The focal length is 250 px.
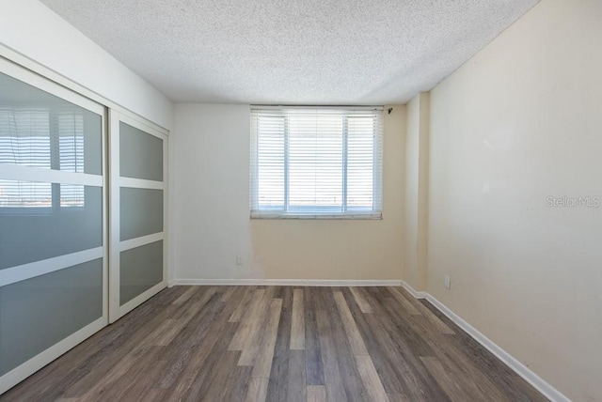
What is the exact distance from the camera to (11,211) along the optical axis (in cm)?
155

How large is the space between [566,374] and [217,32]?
125 inches

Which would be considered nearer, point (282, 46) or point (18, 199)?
point (18, 199)

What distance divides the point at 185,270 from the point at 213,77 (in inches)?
97.5

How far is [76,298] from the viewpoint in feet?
6.49

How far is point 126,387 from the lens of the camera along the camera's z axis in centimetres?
158

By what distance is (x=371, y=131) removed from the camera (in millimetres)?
3400

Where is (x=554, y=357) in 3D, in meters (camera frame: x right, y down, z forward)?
(1.51, 0.94, 1.47)

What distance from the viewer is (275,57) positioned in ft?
7.32

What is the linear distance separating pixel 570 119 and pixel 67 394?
11.2 feet

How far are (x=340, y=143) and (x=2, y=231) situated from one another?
10.5ft

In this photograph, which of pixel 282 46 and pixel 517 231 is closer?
pixel 517 231

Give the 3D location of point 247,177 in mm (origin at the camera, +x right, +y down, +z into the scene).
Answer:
(-725, -314, 3363)

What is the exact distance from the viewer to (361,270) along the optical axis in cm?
340

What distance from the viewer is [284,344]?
6.66 ft

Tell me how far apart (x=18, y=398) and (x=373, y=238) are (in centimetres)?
339

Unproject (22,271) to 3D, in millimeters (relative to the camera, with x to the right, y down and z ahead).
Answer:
(-1800, 458, 1591)

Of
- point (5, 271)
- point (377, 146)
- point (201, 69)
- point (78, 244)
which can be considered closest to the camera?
point (5, 271)

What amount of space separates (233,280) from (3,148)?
8.24ft

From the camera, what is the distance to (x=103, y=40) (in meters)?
2.04

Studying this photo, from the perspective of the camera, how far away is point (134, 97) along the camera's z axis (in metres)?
2.56

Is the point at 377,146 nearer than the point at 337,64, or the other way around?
the point at 337,64

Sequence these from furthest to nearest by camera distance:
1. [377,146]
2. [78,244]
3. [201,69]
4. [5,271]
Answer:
1. [377,146]
2. [201,69]
3. [78,244]
4. [5,271]
